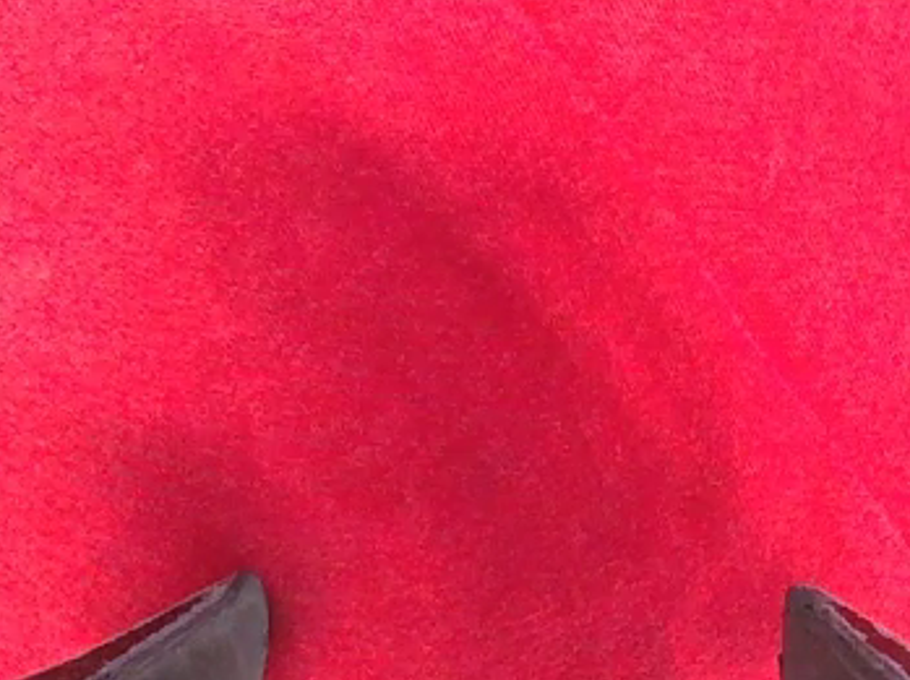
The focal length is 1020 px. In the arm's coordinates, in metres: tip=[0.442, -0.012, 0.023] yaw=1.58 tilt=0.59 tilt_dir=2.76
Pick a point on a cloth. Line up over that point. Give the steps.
Cloth: at (546, 256)
Spot straight below the gripper: (502, 573)
Error right in the image ≈ 0.006 m
Error up in the image ≈ 0.049 m
Image right, in the arm's axes = (cos(yaw), sin(yaw)) = (cos(1.58), sin(1.58)) = (-0.009, 1.000)
Image up, in the arm's axes = (-sin(yaw), cos(yaw)) = (-1.000, -0.009)
Move = error right * image right + error up * image up = 0.006 * (-0.009, 1.000) + 0.049 * (-1.000, -0.009) = (-0.049, 0.006) m
New position = tip + move = (0.442, -0.012) + (-0.049, 0.006) = (0.393, -0.006) m
Distance to move = sqrt((-0.049)^2 + 0.006^2) = 0.049 m
Lined up before the move (within 0.02 m)? 0.049 >= 0.02, so no
